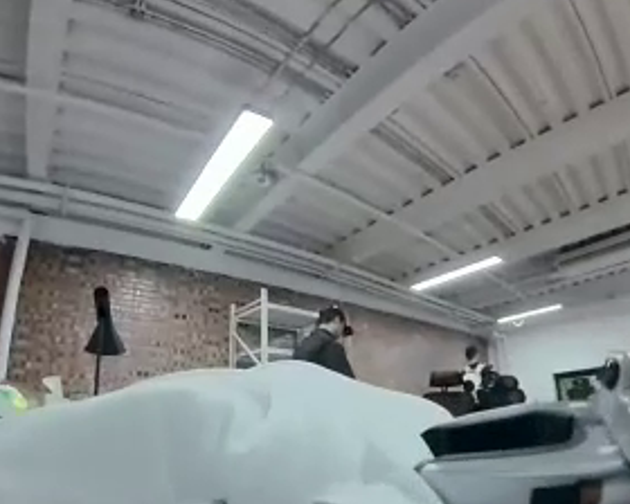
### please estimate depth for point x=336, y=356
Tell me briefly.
Point x=336, y=356 sits 2.05 m from the camera.

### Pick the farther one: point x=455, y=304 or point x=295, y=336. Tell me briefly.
For point x=455, y=304 versus point x=295, y=336, the deeper object is point x=455, y=304.

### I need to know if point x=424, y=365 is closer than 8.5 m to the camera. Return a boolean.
true

